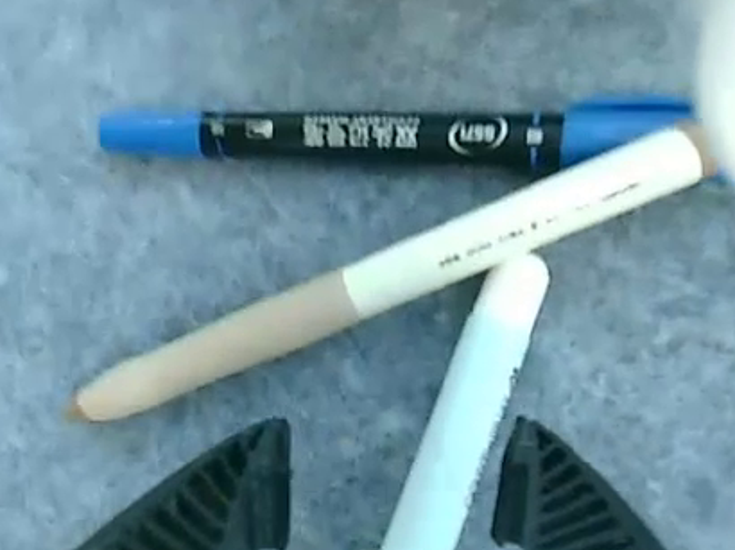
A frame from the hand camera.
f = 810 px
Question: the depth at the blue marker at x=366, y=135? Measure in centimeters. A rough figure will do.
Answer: Roughly 16 cm.

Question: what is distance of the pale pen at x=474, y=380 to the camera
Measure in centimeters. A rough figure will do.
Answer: I'd estimate 14 cm.

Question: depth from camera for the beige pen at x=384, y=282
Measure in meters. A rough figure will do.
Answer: I'd say 0.15 m.

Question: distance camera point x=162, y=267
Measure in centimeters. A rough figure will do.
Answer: Roughly 18 cm from the viewpoint.

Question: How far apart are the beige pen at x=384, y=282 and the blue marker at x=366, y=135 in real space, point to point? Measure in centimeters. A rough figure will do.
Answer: About 3 cm, straight-line.

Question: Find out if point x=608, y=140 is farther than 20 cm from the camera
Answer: No.

